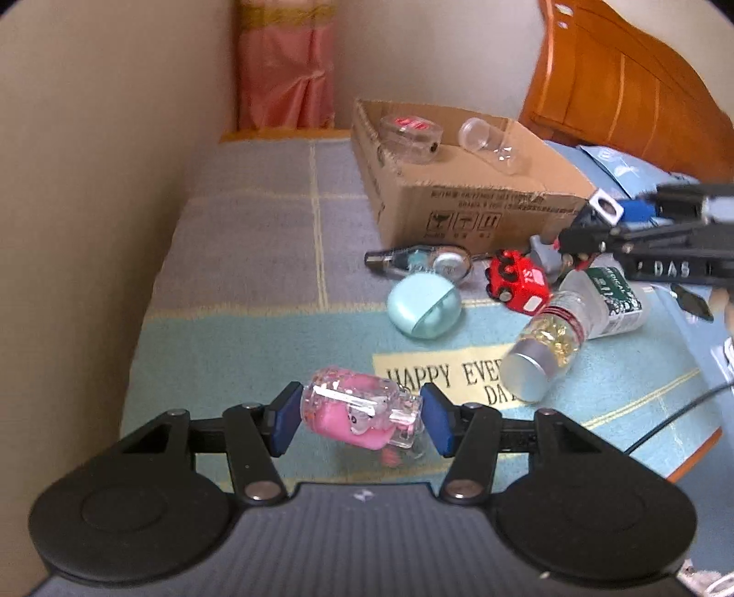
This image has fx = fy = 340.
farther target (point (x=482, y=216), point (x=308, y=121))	point (x=308, y=121)
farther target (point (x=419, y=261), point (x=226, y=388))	point (x=419, y=261)
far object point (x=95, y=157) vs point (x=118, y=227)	point (x=118, y=227)
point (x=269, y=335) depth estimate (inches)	9
